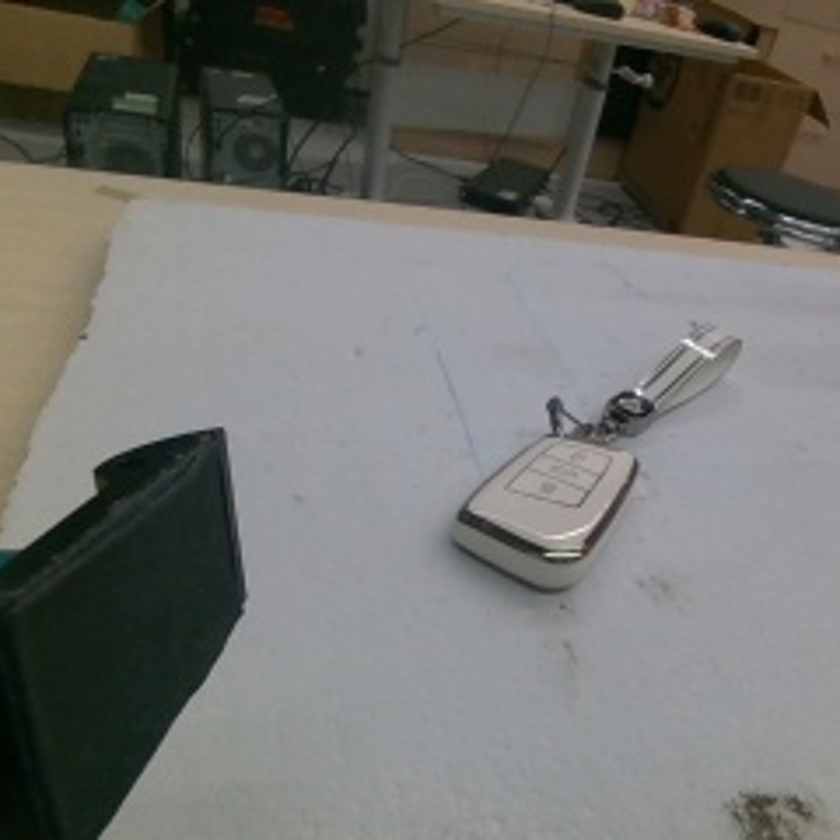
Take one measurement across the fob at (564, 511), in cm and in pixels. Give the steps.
True size ≈ 3.8 cm
Edges: (494, 476), (603, 531)
Apparent size = √((603 - 494)² + (531 - 476)²) = 122 px
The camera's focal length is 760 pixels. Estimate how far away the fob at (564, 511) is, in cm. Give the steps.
Distance from the camera = focal length · true size / apparent size = 760 · 3.8 / 122 = 23.7 cm
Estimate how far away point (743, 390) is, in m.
0.35
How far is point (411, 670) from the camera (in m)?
0.19
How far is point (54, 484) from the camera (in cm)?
21.4
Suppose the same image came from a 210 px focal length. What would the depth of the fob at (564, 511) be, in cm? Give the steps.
Distance from the camera = focal length · true size / apparent size = 210 · 3.8 / 122 = 6.5 cm
